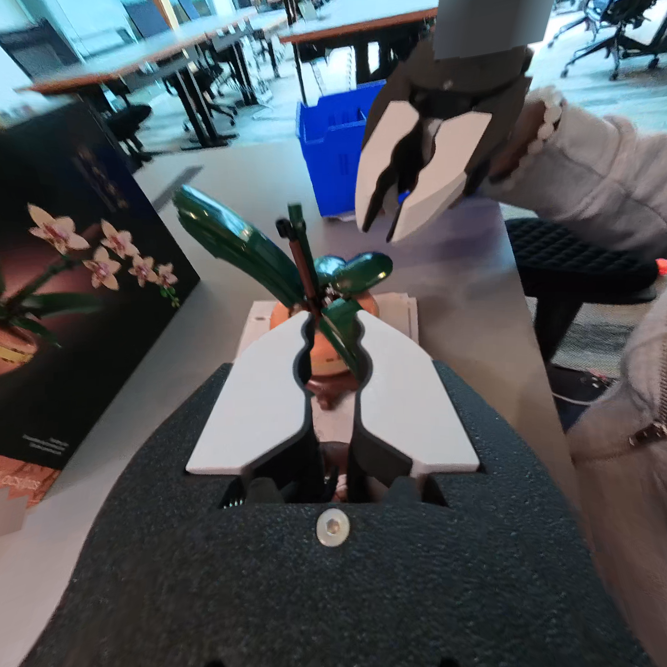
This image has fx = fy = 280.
**Is the spot at pixel column 601, row 42 more remote from the camera than the spot at pixel column 581, row 264?**
Yes.

**Please tell me whether the spot at pixel column 1, row 187 or the spot at pixel column 155, row 9 is farther from the camera.**
The spot at pixel column 155, row 9.

**What's the depth to the spot at pixel column 64, row 287?**
22.4 centimetres.

**How far from the camera would you say the spot at pixel column 62, row 262 is?**
22.0 centimetres.

**How far into the scene is the spot at pixel column 253, row 31, counting from the camera?**
294.6 centimetres.

